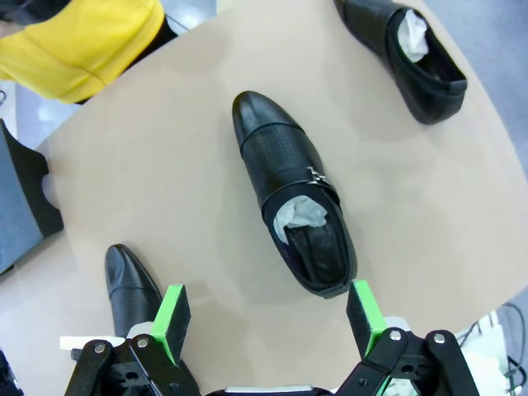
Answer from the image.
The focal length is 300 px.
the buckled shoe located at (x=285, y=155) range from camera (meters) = 0.326
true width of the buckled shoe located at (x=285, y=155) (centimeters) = 7.8
